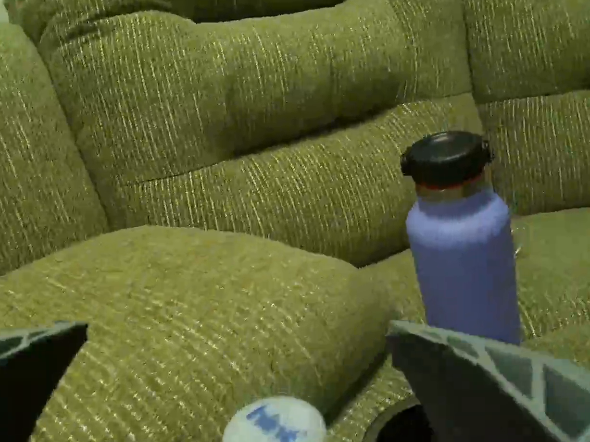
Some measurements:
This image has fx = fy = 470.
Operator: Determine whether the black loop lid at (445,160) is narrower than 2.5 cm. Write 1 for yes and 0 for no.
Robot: 0
